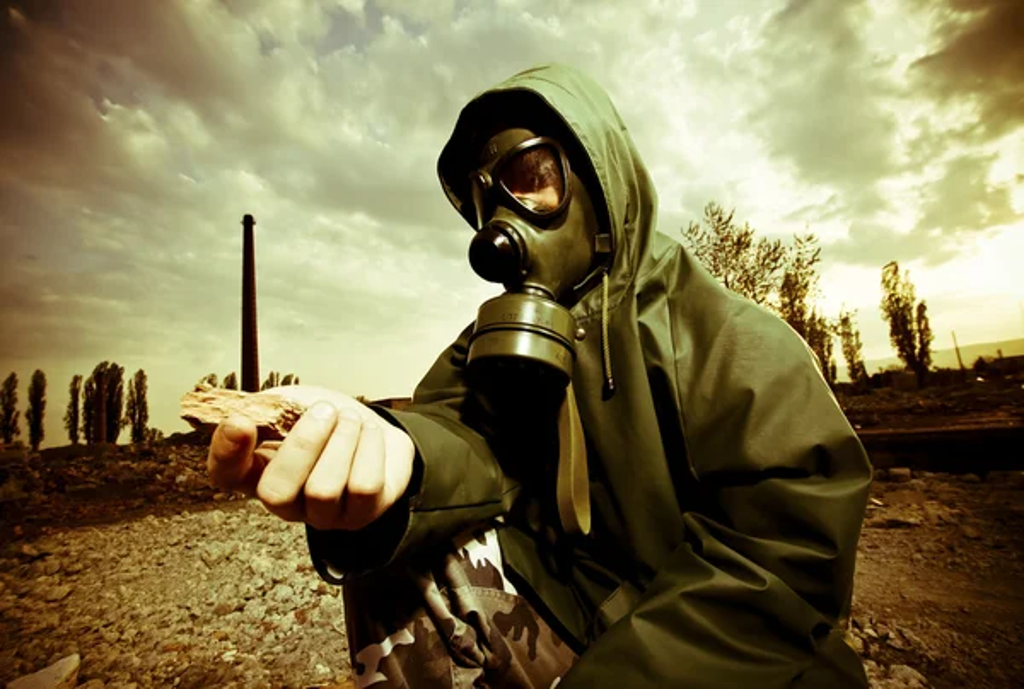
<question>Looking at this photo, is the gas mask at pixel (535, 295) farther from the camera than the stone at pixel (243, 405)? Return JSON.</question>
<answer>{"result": true}</answer>
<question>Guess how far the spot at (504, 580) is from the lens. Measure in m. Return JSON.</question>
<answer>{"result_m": 0.467}</answer>
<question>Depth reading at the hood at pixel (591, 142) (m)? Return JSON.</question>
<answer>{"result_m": 0.552}</answer>
